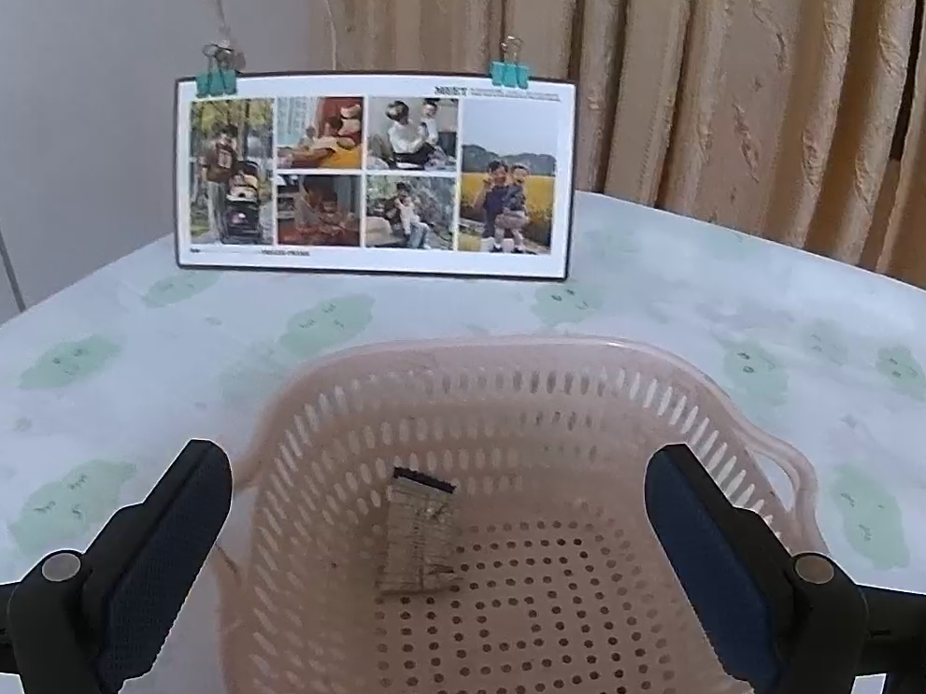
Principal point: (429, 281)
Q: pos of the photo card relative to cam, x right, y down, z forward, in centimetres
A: [-4.4, -7.9, 39.5]
